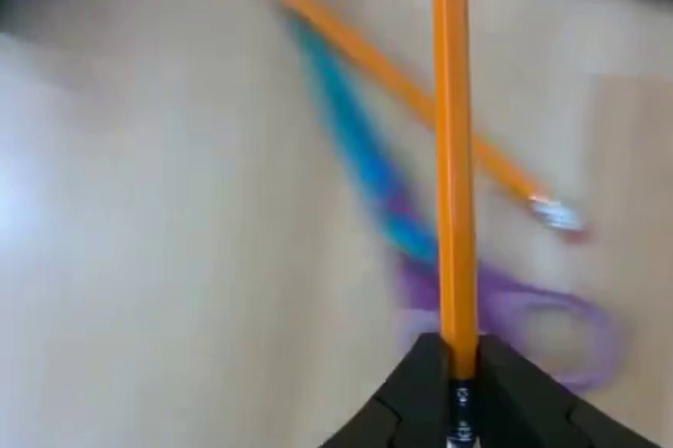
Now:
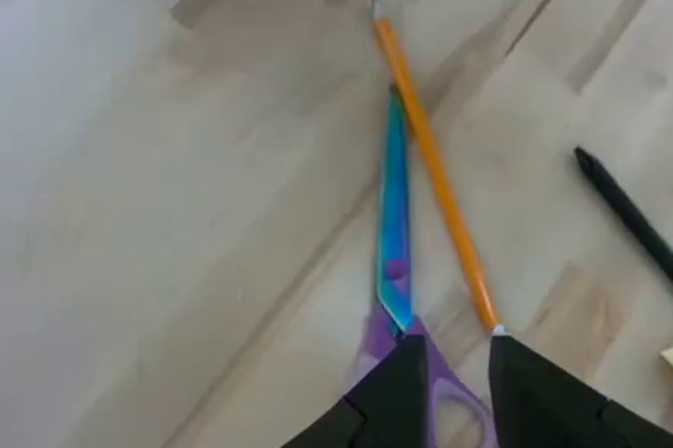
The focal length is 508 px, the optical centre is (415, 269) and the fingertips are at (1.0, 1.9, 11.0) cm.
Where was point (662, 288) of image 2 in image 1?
out of view
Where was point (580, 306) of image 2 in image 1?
[637, 121]
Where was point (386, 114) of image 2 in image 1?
[298, 45]
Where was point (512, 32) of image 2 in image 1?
out of view
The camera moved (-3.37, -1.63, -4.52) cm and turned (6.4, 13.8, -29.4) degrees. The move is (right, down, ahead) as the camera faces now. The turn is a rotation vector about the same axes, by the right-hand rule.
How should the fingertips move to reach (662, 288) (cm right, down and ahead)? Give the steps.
In image 1: out of view, so can't triangulate
Depth by eye ≈ 26.8 cm
Right of the camera ≈ 13.2 cm
Down from the camera ≈ 1.0 cm
Offset = (right, down, depth) - fingertips = (13.2, 1.0, 26.8) - (1.0, 1.9, 11.0) = (12.2, -0.9, 15.8) cm
Between the fingers? no
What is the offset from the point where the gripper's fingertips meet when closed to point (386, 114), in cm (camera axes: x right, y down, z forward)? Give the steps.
In image 1: (298, 45)
Lens distortion: small
Without the rotation = (298, 45) rotated by (-6.4, -13.8, 29.4) degrees = (291, 38)
Shift in x = 291 - 386 = -95 px
Pixels from centre = 291 - 415 = -124 px
Depth = (focal length * move right - pixels from centre * move ahead) / shift = (508 * (-3.37) - (-124) * (-4.52)) / (-95) = (-1711.96 - 560.48) / (-95) = -2272.44 / (-95) = 23.9 cm
Right of the camera = (x - centre x) * depth / focal length = (386 - 415) * 23.9 / 508 = -1.4 cm
Down from the camera = (y - centre y) * depth / focal length = (114 - 269) * 23.9 / 508 = -7.3 cm
Offset = (right, down, depth) - fingertips = (-1.4, -7.3, 23.9) - (1.0, 1.9, 11.0) = (-2.4, -9.2, 12.9) cm
Between the fingers? no
